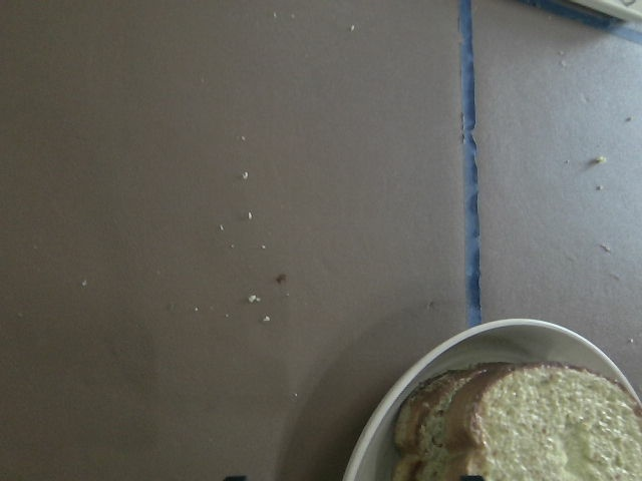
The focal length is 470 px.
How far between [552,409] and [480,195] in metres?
0.121

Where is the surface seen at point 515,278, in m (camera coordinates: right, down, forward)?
(0.111, 0.020, 0.269)

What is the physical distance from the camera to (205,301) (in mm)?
201

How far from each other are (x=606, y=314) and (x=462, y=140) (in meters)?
0.145

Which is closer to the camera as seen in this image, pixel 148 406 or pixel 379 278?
pixel 148 406

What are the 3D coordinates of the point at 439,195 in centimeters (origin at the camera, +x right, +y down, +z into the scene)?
(6.5, -2.6, 25.6)

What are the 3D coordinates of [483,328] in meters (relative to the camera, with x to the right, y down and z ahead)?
(0.077, 0.041, 0.223)

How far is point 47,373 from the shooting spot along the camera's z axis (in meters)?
0.176

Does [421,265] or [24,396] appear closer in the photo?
[24,396]

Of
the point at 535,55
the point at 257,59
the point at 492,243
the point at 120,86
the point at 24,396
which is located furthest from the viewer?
the point at 535,55

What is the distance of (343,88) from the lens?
0.243m

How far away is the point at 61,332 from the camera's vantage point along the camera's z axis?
0.179 meters

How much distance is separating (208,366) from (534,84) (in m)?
0.259

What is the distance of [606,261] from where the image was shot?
30.0 cm

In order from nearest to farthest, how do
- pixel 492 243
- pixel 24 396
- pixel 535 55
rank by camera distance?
pixel 24 396 < pixel 492 243 < pixel 535 55

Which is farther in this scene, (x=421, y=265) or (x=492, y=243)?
(x=492, y=243)

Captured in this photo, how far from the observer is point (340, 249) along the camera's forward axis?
9.02 inches

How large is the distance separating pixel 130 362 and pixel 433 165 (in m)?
0.180

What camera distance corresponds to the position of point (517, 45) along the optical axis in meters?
0.296

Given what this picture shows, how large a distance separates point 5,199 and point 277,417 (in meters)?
0.141

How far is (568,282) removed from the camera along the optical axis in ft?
0.933

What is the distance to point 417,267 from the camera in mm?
245

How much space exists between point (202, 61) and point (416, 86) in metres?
0.117
